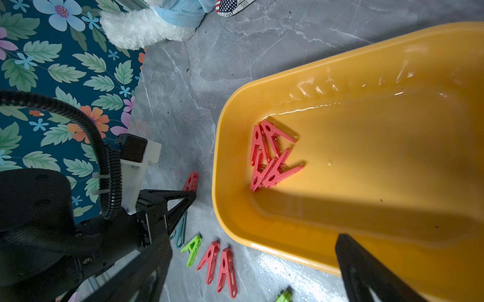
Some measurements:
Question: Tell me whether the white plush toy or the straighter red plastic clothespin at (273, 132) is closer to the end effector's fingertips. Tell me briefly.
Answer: The answer is the straighter red plastic clothespin.

